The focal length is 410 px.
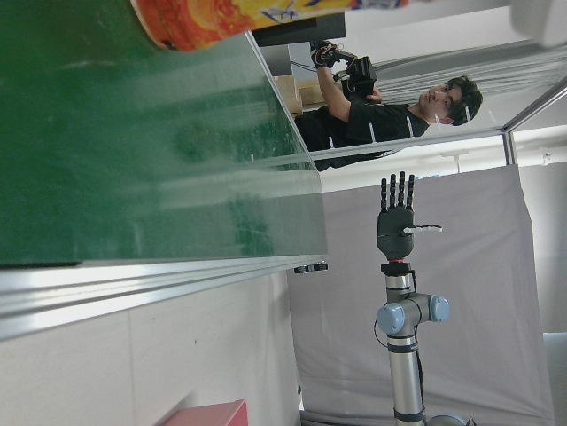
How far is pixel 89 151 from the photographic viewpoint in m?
0.148

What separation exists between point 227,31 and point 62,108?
104 mm

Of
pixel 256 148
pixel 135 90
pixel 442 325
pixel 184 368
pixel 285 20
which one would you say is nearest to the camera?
pixel 135 90

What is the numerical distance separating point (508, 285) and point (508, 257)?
10.1cm

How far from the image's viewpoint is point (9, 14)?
0.119m

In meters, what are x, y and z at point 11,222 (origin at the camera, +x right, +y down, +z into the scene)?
(-0.075, 0.003, 0.112)

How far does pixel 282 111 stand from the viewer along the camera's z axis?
68.9cm

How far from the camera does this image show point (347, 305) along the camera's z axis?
5.262 ft

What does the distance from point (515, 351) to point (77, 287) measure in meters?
1.697

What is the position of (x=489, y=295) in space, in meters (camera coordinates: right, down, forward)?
(0.763, 0.307, 1.522)

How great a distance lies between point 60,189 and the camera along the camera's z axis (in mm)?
132

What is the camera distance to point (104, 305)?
15.5 centimetres

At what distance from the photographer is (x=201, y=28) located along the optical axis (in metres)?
0.204

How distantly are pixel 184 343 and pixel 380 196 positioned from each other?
1.129m

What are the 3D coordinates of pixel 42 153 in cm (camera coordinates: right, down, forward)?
(-7.5, -1.8, 12.6)

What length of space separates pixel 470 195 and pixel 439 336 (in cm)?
54.9

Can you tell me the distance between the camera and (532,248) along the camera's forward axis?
1512mm

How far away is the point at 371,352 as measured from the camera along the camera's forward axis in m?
1.576

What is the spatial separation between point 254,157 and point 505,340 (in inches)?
57.49

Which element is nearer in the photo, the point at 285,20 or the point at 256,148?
the point at 285,20

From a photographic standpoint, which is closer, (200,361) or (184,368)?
(184,368)

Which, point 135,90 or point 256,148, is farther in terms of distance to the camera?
point 256,148

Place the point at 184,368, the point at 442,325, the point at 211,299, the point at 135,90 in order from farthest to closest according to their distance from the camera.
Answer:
the point at 442,325 → the point at 211,299 → the point at 184,368 → the point at 135,90
